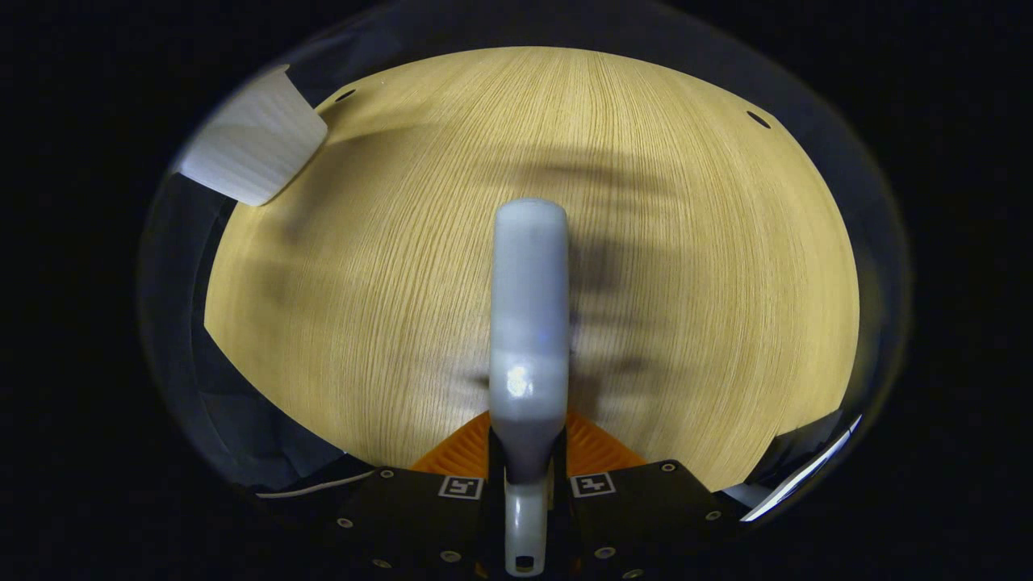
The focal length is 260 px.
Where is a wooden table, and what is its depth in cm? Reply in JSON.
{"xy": [694, 266], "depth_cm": 13.9}
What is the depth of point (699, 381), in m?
0.128
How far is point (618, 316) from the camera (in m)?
0.142
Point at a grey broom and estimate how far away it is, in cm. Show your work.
Pixel: (529, 307)
Opposite edges: (489, 387), (568, 389)
Size in the image = √((568 - 489)² + (389 - 387)²) = 79 px
Actual size ≈ 3.3 cm
Depth = focal length × actual size / size in the image = 260 × 3.3 / 79 = 10.9 cm
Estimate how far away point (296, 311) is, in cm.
17.1
